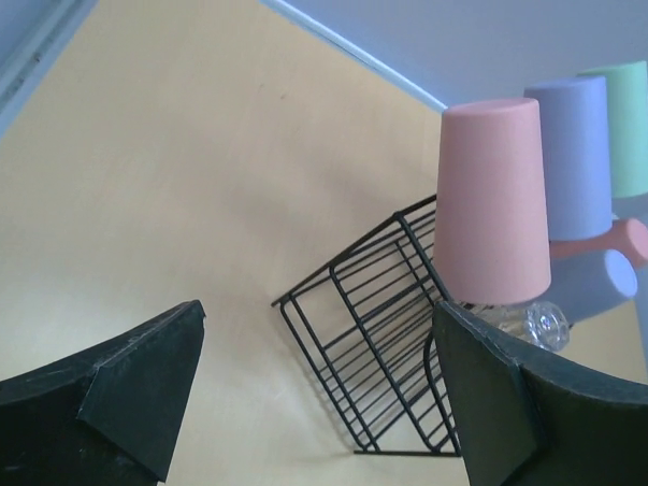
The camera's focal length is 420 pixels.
**Question:** camera to the rack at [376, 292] distance pls
Report lengths in millimeters. A rough figure will do.
**Answer:** 561mm

**Question:** how far r the fingers from the large pink cup at [490, 228]
Report lengths in millimeters. A rough figure will do.
**Answer:** 166mm

**Question:** Side of the rack with respect to the end effector: left or right?
**Answer:** Right

